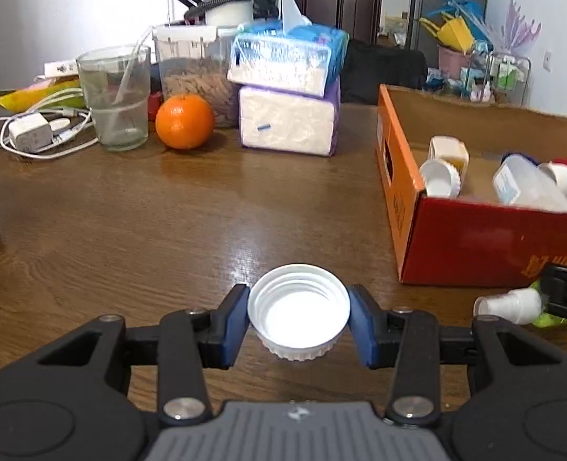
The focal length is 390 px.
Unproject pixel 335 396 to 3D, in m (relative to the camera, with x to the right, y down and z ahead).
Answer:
(0.026, 0.086, 0.189)

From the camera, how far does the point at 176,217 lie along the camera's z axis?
31.2 centimetres

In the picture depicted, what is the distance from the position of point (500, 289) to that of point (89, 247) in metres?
0.306

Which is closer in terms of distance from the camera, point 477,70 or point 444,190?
point 444,190

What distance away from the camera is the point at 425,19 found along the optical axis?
2351 mm

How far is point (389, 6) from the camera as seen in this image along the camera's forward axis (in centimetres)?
383.4

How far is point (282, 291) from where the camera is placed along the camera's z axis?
147 mm

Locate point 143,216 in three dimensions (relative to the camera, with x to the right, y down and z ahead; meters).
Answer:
(-0.117, -0.010, 0.313)

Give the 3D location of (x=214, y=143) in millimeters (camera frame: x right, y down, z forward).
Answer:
(-78, -96, 426)

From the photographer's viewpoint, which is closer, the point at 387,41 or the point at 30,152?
the point at 30,152

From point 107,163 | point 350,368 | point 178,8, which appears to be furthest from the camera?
point 178,8

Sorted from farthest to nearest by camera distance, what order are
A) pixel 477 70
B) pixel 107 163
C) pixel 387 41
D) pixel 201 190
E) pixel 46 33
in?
1. pixel 387 41
2. pixel 46 33
3. pixel 477 70
4. pixel 107 163
5. pixel 201 190

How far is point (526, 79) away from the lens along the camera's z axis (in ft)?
5.330

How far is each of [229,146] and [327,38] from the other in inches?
6.21

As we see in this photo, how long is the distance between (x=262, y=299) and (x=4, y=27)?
401.0 centimetres

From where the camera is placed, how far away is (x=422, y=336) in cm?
8.9

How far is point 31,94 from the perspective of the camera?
1.553 feet

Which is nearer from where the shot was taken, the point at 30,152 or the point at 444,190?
the point at 444,190

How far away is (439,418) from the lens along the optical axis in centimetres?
5.9

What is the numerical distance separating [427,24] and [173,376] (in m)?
2.921

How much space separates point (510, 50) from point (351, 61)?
111.9cm

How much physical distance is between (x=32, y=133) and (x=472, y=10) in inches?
98.24

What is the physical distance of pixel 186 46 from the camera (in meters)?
0.401
